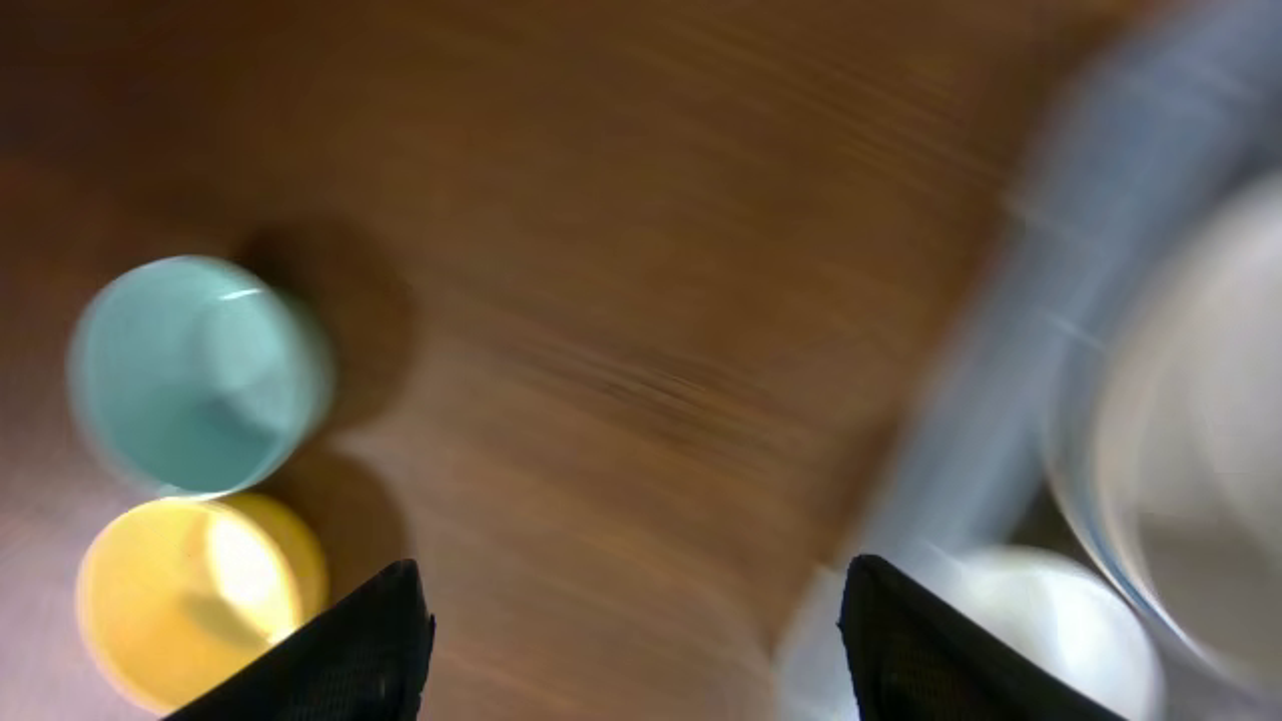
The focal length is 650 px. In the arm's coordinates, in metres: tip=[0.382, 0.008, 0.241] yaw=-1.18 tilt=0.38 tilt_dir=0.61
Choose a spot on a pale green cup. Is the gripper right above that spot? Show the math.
Pale green cup: at (197, 363)
Spot straight below the gripper: (682, 385)
Error right in the image: about -0.275 m
Error up in the image: about 0.009 m
Image right, in the arm's axes = (cos(yaw), sin(yaw)) = (cos(-1.18), sin(-1.18)) = (0.381, -0.925)
Image up, in the arm's axes = (-sin(yaw), cos(yaw)) = (0.925, 0.381)
Move = error right * image right + error up * image up = -0.275 * (0.381, -0.925) + 0.009 * (0.925, 0.381) = (-0.096, 0.258) m
New position = tip + move = (0.382, 0.008) + (-0.096, 0.258) = (0.286, 0.266) m
Distance to move = sqrt((-0.096)^2 + 0.258^2) = 0.275 m
Lined up (within 0.02 m)? 0.275 >= 0.02, so no
